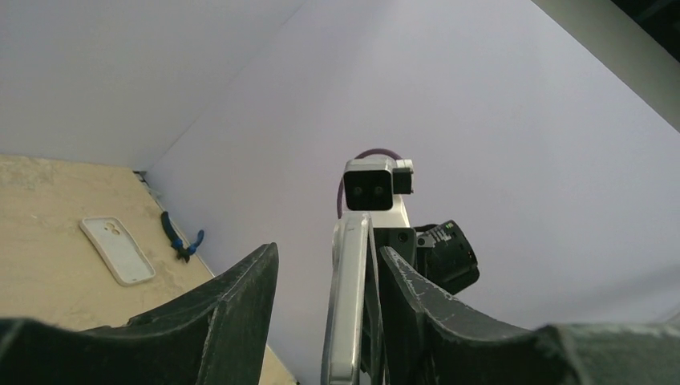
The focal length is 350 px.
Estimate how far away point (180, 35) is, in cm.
66.1
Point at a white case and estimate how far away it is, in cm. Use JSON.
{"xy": [126, 261], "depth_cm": 63.0}
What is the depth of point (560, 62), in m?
0.70
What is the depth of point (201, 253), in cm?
88.6
